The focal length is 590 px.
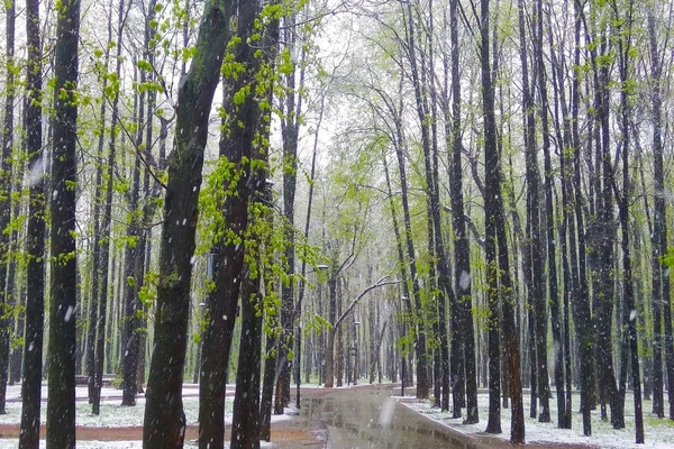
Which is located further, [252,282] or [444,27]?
[444,27]

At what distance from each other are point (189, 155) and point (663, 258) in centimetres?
704

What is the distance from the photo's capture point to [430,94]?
23484mm

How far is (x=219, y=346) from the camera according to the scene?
8758mm

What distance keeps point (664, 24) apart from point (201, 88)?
2109 cm

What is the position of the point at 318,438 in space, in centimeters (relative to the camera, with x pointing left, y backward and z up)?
(50, -1584, -574)

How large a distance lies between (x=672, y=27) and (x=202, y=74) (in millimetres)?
22145

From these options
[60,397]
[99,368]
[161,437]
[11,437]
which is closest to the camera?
[161,437]

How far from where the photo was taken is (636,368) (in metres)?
15.6

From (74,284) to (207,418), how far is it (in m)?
2.87

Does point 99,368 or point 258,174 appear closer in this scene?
point 258,174

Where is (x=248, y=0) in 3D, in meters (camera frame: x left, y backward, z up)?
(1.27, -8.49, 3.22)

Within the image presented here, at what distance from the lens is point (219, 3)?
639 centimetres

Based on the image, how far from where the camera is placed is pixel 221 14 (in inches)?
252

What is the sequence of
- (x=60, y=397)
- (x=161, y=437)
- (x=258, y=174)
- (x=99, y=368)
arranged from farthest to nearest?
1. (x=99, y=368)
2. (x=258, y=174)
3. (x=60, y=397)
4. (x=161, y=437)

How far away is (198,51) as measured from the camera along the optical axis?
20.6 feet

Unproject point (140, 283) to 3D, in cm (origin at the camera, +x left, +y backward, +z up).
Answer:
(739, -2230, -222)

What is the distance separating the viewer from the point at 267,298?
913 cm

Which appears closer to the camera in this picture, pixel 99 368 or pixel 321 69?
pixel 321 69

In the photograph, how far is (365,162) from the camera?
85.6 ft

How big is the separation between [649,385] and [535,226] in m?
28.1

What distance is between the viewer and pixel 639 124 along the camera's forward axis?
2211cm

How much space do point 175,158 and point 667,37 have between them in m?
20.7
